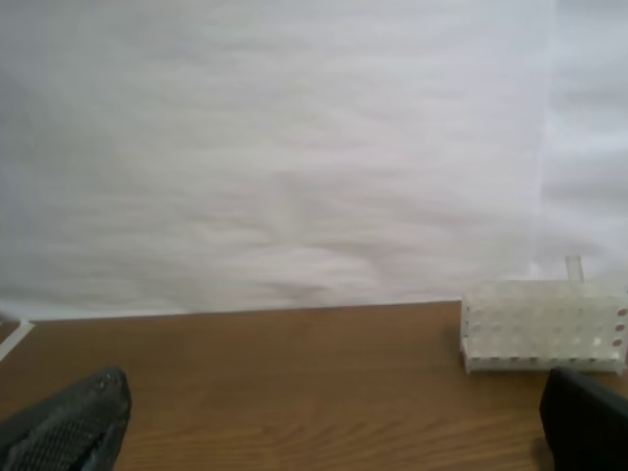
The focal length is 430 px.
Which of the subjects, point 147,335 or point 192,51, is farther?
point 147,335

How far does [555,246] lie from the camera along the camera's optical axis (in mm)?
639

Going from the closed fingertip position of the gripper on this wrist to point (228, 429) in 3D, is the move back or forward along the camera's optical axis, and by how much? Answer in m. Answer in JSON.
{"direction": "forward", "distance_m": 0.347}

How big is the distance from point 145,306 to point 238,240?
20.5cm

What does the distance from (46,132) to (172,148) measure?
190mm

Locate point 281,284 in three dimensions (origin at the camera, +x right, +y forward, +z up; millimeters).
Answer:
(-51, 691, -79)

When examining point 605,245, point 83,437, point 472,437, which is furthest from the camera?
point 605,245

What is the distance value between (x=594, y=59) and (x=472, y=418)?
0.50 meters

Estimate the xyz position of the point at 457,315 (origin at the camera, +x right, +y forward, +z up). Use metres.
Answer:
(0.216, 0.627, -0.121)

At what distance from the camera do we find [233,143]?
2.061 ft

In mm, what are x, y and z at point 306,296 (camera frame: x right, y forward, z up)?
(-11, 693, -99)

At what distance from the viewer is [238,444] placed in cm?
42.3

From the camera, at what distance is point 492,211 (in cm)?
62.9

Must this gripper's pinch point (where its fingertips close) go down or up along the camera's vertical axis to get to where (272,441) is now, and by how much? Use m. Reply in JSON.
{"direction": "down", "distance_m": 0.170}

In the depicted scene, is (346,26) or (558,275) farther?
(558,275)

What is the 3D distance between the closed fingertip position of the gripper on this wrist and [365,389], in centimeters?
41.8

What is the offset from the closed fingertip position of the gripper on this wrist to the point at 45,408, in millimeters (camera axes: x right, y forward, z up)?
(-52, -20, 5)

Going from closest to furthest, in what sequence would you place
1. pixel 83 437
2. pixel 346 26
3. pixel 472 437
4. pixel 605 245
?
1. pixel 83 437
2. pixel 472 437
3. pixel 346 26
4. pixel 605 245

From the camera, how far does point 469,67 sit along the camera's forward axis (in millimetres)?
574

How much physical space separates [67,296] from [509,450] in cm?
69.6

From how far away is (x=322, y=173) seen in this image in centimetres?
63.1

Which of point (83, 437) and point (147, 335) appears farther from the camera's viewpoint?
point (147, 335)

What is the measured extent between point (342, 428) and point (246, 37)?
1.667ft

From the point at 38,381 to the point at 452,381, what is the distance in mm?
518

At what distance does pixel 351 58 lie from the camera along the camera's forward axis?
0.58m

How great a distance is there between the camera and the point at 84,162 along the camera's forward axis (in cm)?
65.5

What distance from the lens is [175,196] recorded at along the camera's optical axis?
66.0 cm
